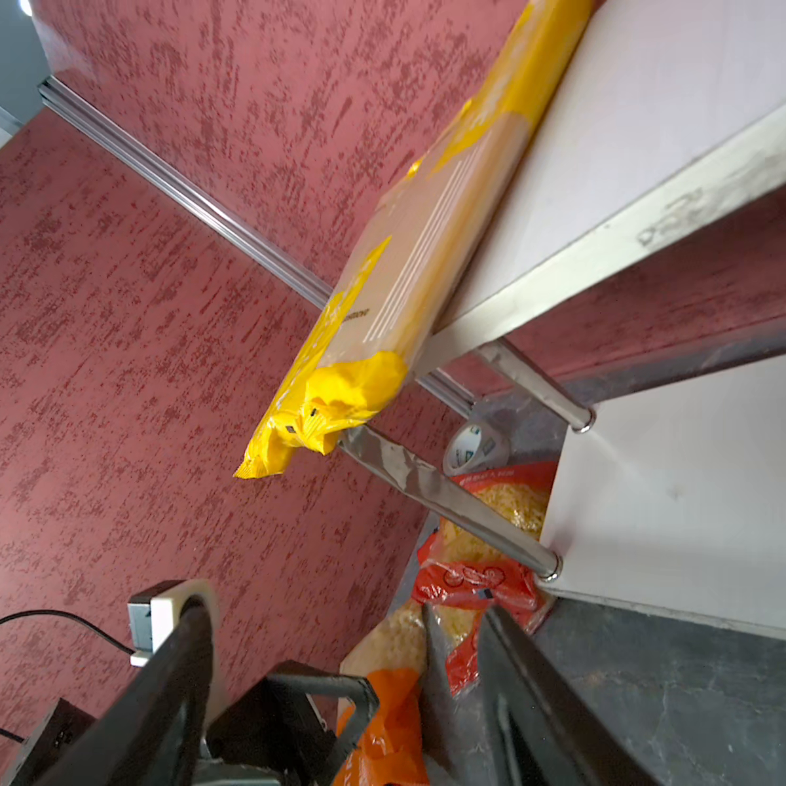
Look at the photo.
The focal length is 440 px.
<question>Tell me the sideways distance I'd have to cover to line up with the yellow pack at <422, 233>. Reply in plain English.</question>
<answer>Something like 4.2cm right.</answer>
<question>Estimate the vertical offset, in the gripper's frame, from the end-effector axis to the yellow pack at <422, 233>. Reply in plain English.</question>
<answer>Move the gripper 5.2cm up.</answer>
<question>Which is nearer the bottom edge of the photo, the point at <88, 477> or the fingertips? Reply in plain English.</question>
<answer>The fingertips are nearer the bottom of the photo than the point at <88, 477>.</answer>
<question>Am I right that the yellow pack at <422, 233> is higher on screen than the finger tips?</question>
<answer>Yes.</answer>
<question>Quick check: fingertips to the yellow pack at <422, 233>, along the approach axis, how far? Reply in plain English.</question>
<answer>Something like 15.3cm.</answer>
